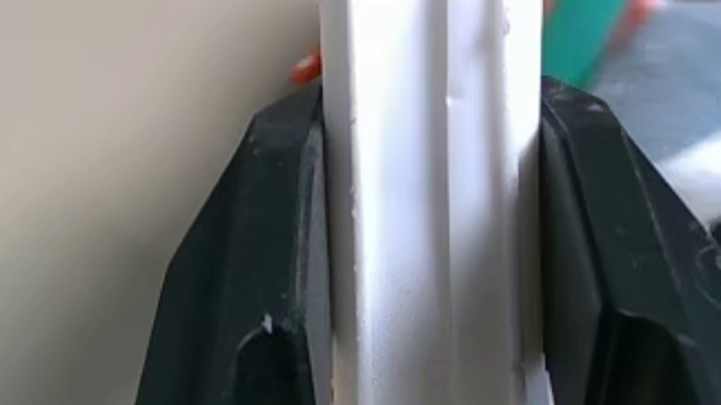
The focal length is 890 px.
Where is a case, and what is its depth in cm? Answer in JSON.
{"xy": [435, 119], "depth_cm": 11.0}
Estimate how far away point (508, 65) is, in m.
0.109
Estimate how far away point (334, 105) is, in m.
0.113
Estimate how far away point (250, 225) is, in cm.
9.2
